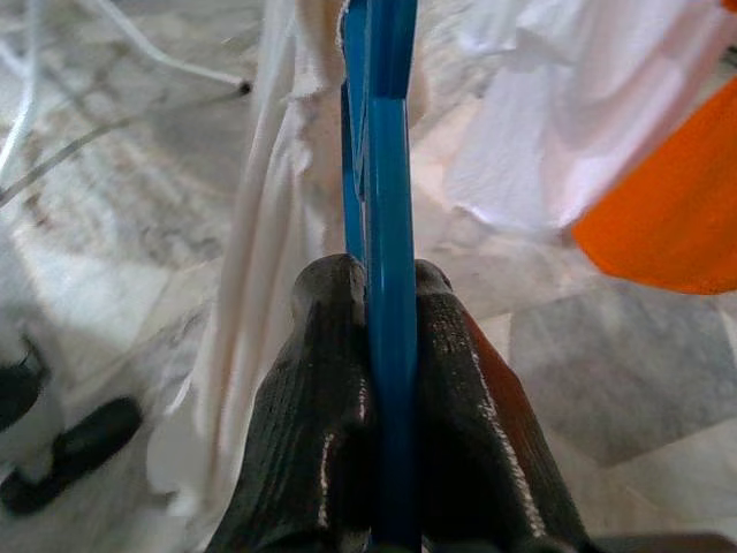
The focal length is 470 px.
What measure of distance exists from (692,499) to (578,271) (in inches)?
17.39

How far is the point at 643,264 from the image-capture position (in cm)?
81.4

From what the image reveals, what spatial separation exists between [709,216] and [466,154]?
49.1cm

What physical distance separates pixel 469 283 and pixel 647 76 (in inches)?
17.83

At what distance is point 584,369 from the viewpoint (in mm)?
855

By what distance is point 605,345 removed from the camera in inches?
34.81

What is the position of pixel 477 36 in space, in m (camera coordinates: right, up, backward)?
(0.171, 0.365, -0.719)

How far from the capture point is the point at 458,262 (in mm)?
947

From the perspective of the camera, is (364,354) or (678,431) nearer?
(364,354)

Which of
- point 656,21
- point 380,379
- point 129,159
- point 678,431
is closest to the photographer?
point 380,379

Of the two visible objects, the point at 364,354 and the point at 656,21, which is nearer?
the point at 364,354

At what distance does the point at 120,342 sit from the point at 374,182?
831 millimetres

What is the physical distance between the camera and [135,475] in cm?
66.3

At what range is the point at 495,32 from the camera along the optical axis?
68.2 centimetres

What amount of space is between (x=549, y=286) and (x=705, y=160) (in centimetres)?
36.7

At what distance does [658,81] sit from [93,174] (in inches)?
41.92

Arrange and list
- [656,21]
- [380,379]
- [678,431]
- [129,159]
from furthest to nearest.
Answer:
[129,159]
[678,431]
[656,21]
[380,379]

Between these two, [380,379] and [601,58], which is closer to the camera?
[380,379]

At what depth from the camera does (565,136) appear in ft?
2.673

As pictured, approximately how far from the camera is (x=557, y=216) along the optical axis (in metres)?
0.921

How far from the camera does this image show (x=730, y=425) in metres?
0.840

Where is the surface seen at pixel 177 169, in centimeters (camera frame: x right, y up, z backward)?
(-40.9, 21.9, -100.4)

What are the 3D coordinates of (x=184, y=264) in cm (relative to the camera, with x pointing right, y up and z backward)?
(-34.2, 1.3, -87.3)
